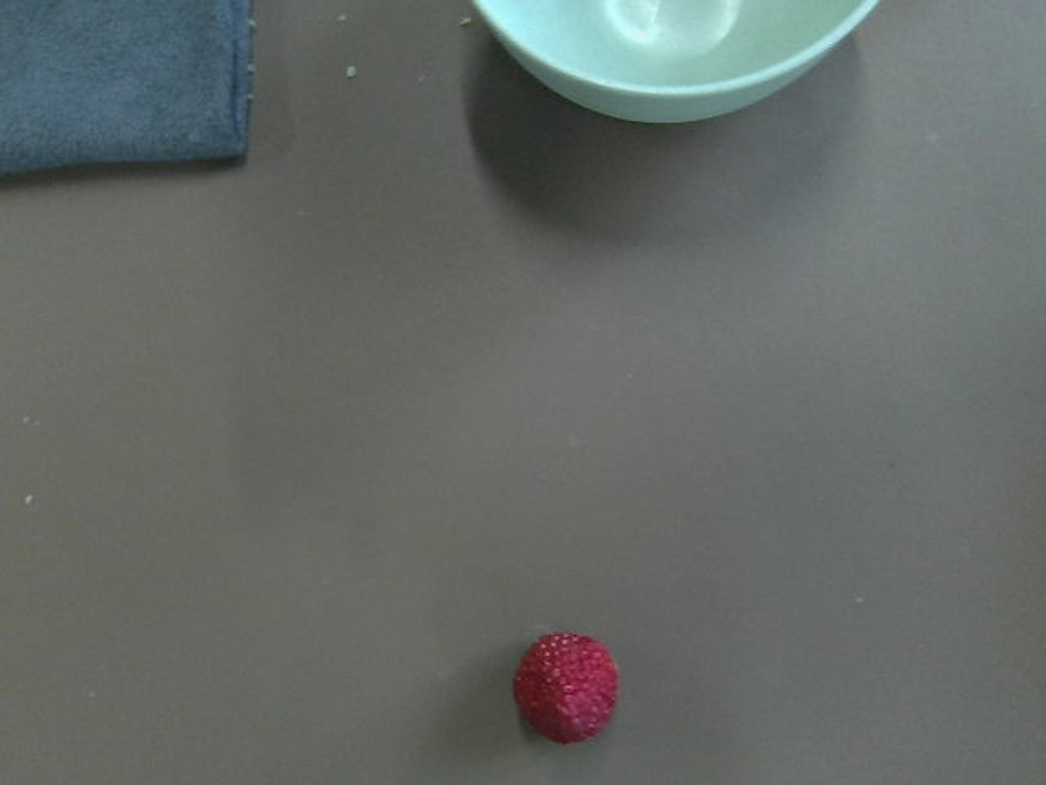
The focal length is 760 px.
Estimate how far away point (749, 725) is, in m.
0.238
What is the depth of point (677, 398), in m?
0.253
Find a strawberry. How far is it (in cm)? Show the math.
Pixel: (567, 687)
Edge pixels: (514, 687), (618, 687)
Apparent size = 618 - 514 = 104 px
Physical size ~ 3.2 cm
Distance = focal length * physical size / apparent size = 760 * 3.2 / 104 = 23.4 cm
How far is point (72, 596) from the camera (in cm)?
26.5
